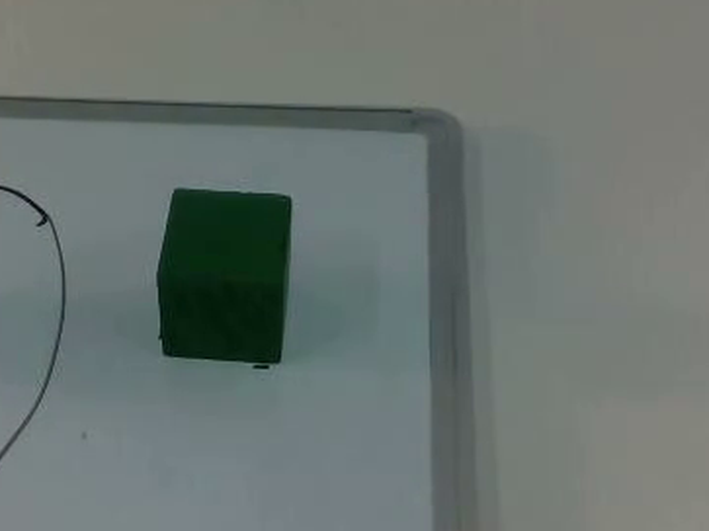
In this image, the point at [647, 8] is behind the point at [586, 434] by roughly 208 mm.
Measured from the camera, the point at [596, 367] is 491 mm away.
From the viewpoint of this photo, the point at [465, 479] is 447 mm away.
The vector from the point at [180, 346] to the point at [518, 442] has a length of 139 mm.
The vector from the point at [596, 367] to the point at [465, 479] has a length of 80 mm.
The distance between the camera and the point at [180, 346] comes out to 477 mm.
